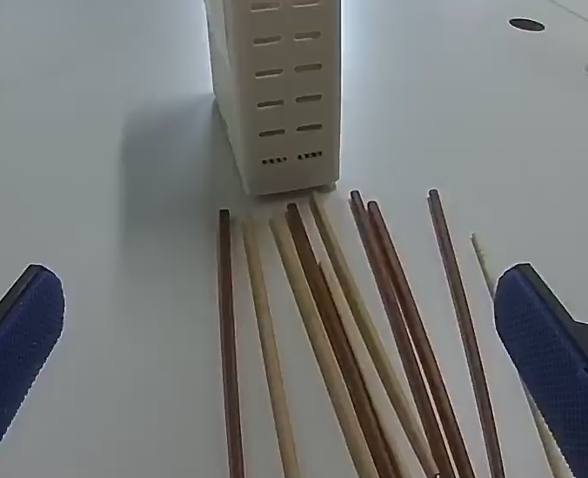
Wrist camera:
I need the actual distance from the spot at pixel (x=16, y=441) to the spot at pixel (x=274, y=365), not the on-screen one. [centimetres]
about 15.1 cm

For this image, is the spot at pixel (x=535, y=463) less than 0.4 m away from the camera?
yes

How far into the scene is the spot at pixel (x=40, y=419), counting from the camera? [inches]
about 10.3 in

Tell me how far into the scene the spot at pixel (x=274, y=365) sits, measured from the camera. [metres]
about 0.296 m

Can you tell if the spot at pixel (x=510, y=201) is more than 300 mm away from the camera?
yes

